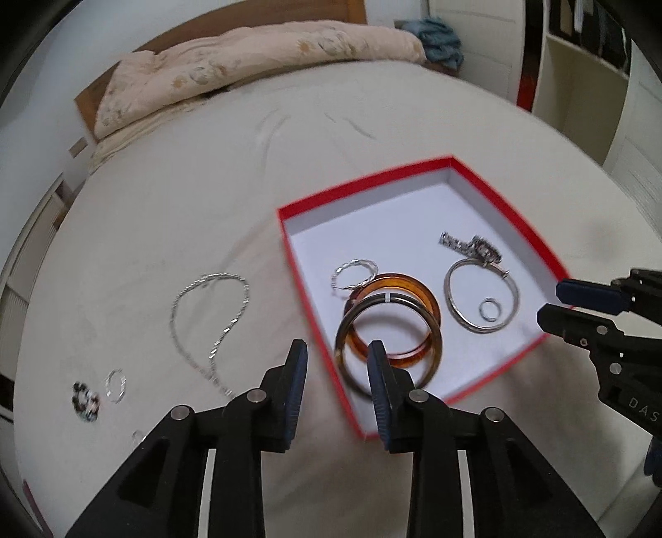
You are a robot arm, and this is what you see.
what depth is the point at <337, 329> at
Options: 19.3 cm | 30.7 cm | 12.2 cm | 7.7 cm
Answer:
19.3 cm
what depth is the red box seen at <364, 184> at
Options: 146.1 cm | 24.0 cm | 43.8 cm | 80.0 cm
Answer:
24.0 cm
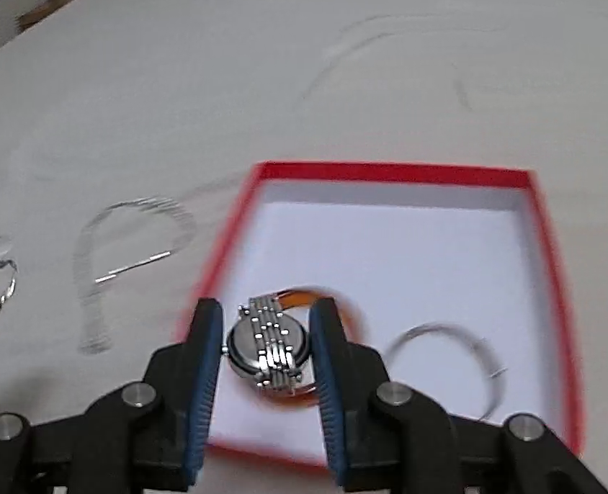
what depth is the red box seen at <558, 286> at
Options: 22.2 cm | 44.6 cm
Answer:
22.2 cm
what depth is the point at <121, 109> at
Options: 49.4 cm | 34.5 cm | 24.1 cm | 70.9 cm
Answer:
49.4 cm
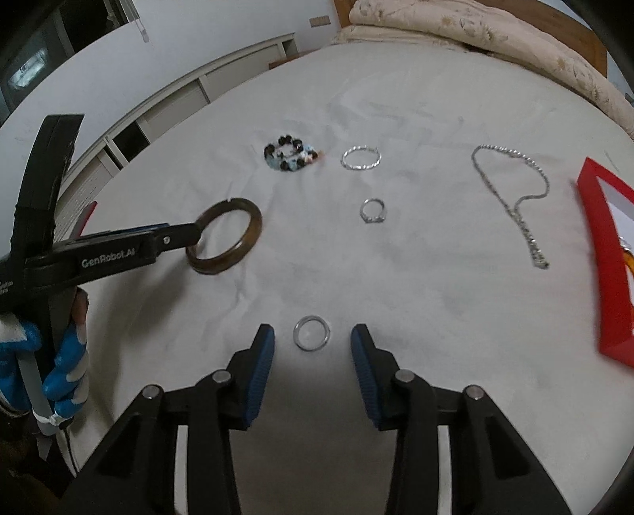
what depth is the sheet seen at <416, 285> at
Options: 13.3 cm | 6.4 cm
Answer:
13.3 cm
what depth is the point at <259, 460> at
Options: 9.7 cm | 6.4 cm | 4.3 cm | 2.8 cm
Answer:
9.7 cm
